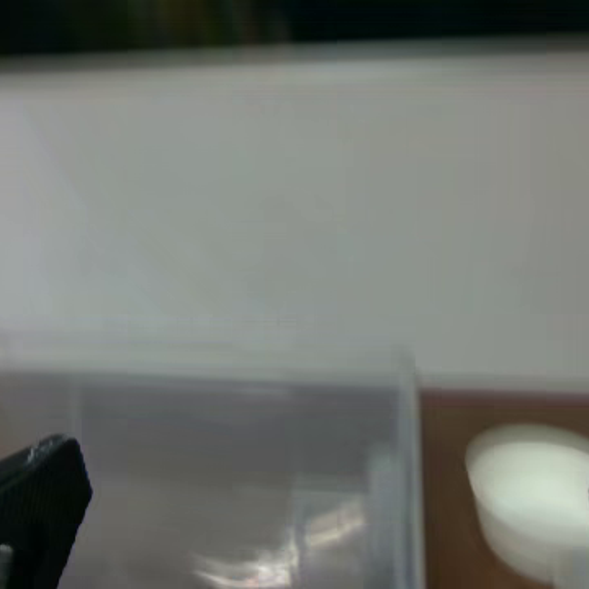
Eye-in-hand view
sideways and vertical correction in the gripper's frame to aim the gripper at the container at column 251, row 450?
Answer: It's 6.7 cm left and 22.0 cm down.
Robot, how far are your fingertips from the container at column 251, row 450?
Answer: It's 34.9 cm.
